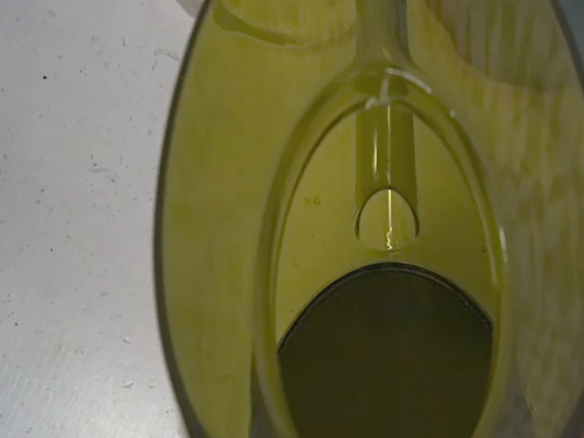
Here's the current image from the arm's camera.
Query: Camera distance of point column 131, row 35?
Result: approximately 0.32 m
Query: Please tell me the depth of point column 139, row 177 as seen from the camera.
Result: approximately 0.32 m
Query: How far does the camera sit from point column 104, row 101?
Result: approximately 0.32 m
Query: what is distance of point column 140, row 190 to the camera
Result: approximately 0.32 m
Query: Tell me how far it is between point column 131, row 35 and point column 104, row 101.
Result: approximately 0.03 m
Query: What's the length of the vector from point column 139, row 177 to point column 51, row 150?
Result: approximately 0.05 m
